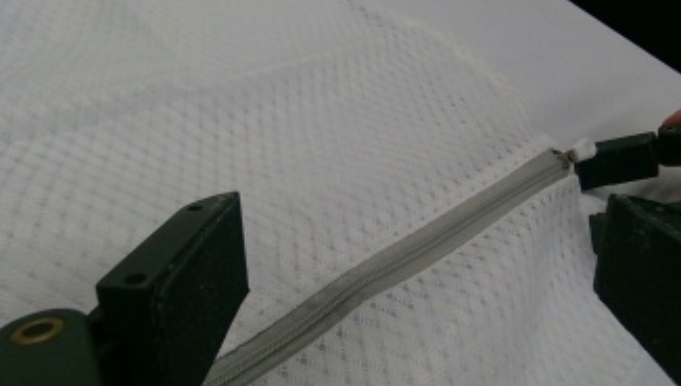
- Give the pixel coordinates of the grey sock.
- I can't answer that: there isn't a grey sock in the photo.
